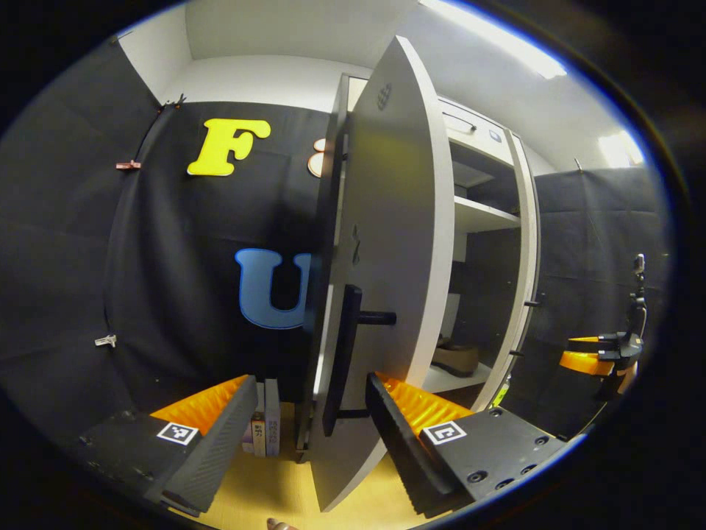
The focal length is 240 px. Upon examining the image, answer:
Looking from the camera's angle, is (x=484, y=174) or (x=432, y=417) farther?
(x=484, y=174)

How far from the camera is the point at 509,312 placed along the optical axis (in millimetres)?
531

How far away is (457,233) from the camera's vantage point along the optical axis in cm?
74.9

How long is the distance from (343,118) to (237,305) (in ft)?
2.51

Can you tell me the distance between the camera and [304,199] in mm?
890

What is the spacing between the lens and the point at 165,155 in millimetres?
616

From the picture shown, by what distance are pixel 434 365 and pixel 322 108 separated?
127.6cm

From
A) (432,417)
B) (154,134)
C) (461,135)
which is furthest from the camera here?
(154,134)

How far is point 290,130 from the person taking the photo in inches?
33.93

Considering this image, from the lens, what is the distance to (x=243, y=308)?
78.9 cm

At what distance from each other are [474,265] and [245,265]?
2.645 ft

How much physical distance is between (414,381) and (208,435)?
12.0cm

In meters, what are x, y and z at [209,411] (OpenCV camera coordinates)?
(-0.069, 0.086, 0.081)

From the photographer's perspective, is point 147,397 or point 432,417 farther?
point 147,397

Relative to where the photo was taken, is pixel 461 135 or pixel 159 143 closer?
pixel 461 135

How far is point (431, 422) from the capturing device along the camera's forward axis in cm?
8.4

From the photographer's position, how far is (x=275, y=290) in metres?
0.85

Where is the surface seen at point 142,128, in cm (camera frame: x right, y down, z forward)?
(-82.0, -66.7, 49.9)

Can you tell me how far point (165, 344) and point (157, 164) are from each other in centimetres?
81.2

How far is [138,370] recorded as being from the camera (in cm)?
52.9

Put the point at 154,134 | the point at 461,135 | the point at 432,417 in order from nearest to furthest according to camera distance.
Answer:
the point at 432,417 → the point at 461,135 → the point at 154,134

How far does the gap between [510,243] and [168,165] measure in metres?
1.22

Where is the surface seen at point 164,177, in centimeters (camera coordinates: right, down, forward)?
(-69.7, -39.6, 62.1)
